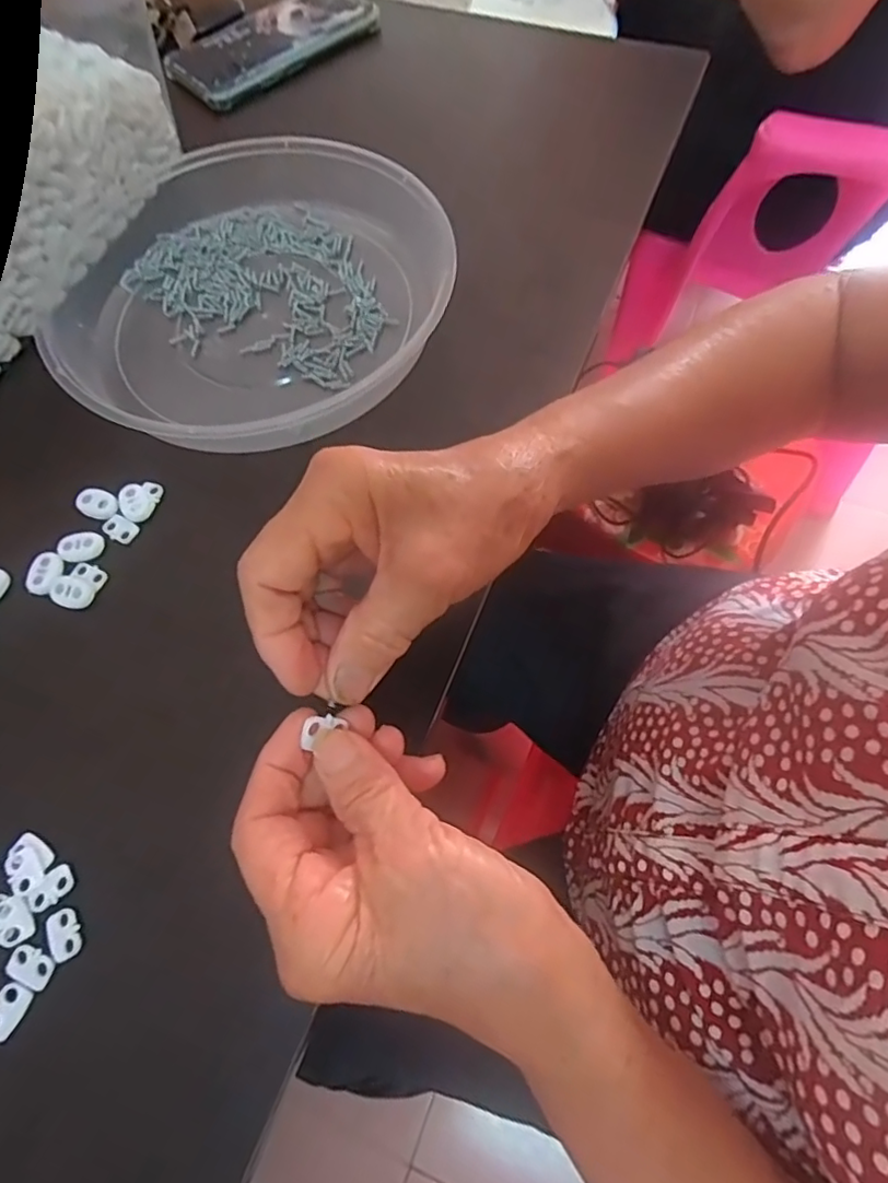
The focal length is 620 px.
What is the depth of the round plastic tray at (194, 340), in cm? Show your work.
Opposite edges: (49, 314), (444, 314)
True size: about 23.8 cm
Apparent size = 444 - 49 = 395 px
Distance = focal length * true size / apparent size = 620 * 23.8 / 395 = 37.4 cm
